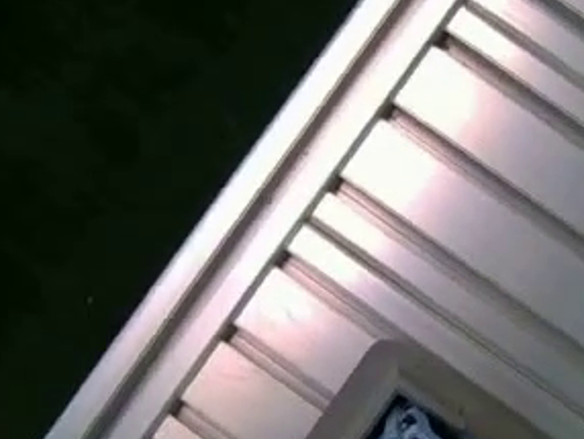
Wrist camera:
deeper object, point (286, 21) vs point (574, 237) = point (286, 21)
deeper object, point (303, 384) vs point (62, 303) = point (62, 303)
estimated depth of point (21, 150) (cm) = 123.9
3D distance between point (21, 150) and point (62, 303) (cm) = 23.1
